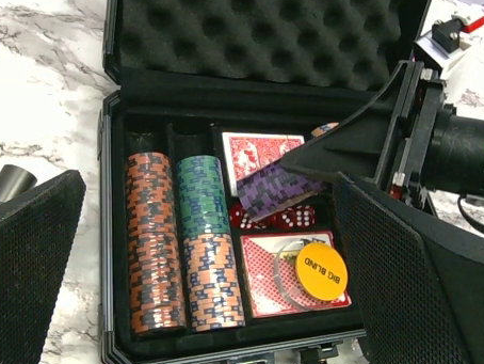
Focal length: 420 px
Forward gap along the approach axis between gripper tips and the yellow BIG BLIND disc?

~5.4 cm.

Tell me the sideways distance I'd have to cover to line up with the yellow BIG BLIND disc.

Right by 8.7 cm.

